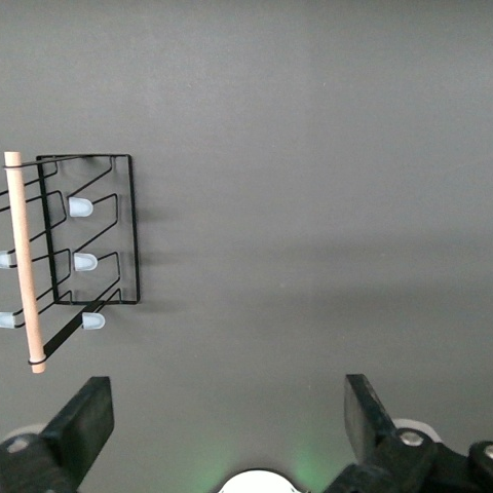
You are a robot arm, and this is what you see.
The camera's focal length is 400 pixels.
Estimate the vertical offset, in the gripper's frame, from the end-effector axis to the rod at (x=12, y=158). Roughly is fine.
Up: 5 in
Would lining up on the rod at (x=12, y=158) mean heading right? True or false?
False
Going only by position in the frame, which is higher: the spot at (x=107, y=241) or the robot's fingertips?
The spot at (x=107, y=241)
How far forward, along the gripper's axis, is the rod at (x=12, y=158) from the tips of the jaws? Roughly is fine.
Roughly 7 in
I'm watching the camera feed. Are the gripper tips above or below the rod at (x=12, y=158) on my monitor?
Below
